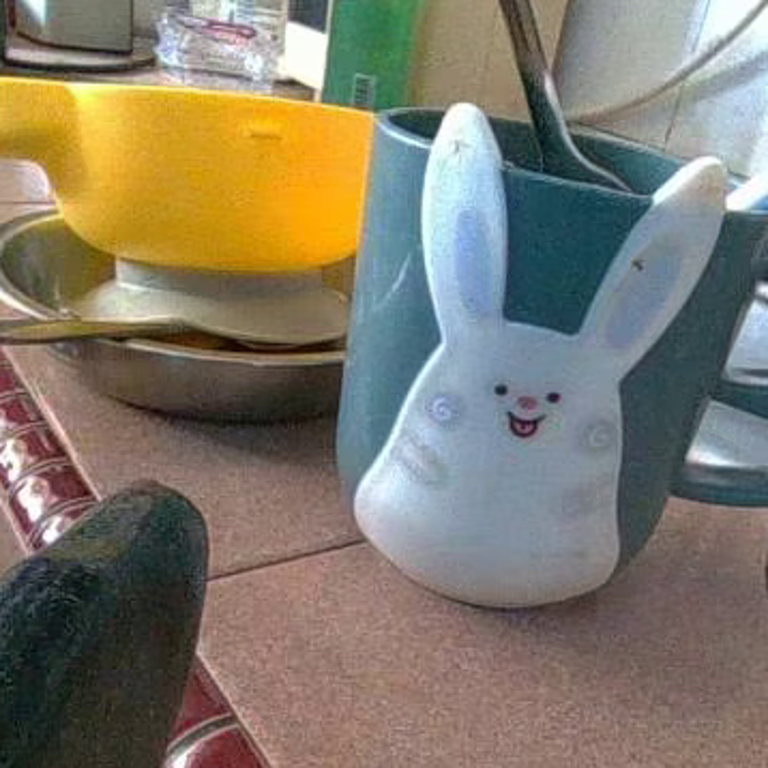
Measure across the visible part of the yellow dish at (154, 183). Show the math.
Actual span ≈ 4.9 cm
Edges: (146, 263), (164, 86)
Apparent span = √((164 - 146)² + (263 - 86)²) = 178 px
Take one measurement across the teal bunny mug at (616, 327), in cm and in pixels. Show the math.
Actual span ≈ 10.0 cm
Edges: (582, 592), (640, 150)
Apparent span = √((640 - 582)² + (592 - 150)²) = 446 px
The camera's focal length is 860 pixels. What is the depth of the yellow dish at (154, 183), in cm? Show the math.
Depth = focal length × actual span / apparent span = 860 × 4.9 / 178 = 23.7 cm
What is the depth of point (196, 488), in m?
0.22
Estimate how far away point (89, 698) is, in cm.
6.6
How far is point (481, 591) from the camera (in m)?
0.18
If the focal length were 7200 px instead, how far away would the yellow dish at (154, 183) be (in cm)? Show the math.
Depth = focal length × actual span / apparent span = 7200 × 4.9 / 178 = 198.2 cm
